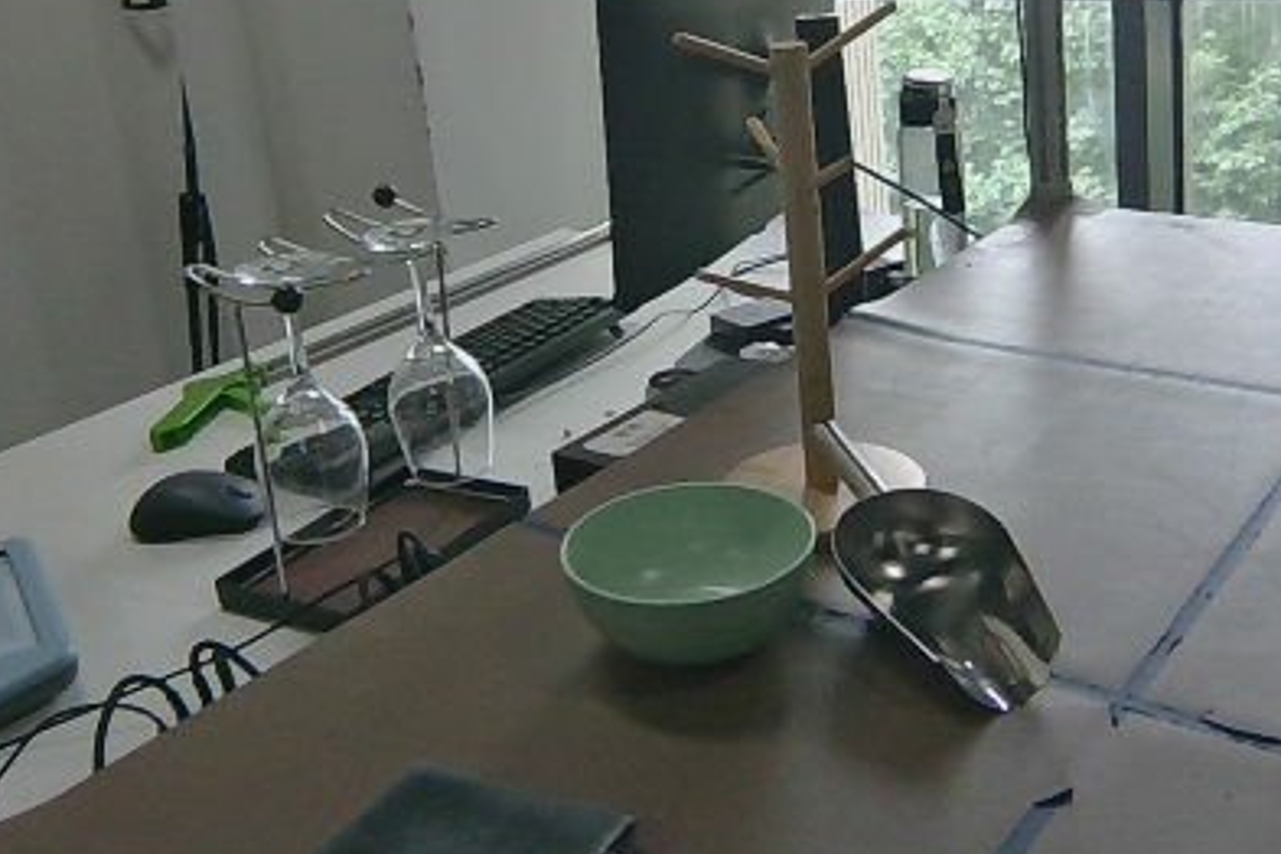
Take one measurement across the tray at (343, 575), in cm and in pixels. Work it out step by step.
Actual size ≈ 21.0 cm
Edges: (253, 615), (492, 482)
Apparent size = √((492 - 253)² + (615 - 482)²) = 274 px
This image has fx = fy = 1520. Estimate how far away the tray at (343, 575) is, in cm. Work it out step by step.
Depth = focal length × actual size / apparent size = 1520 × 21.0 / 274 = 116.5 cm
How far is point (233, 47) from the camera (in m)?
2.659
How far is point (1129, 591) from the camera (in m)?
0.838
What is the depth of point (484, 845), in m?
0.645
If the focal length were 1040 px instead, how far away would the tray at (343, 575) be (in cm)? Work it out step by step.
Depth = focal length × actual size / apparent size = 1040 × 21.0 / 274 = 79.7 cm
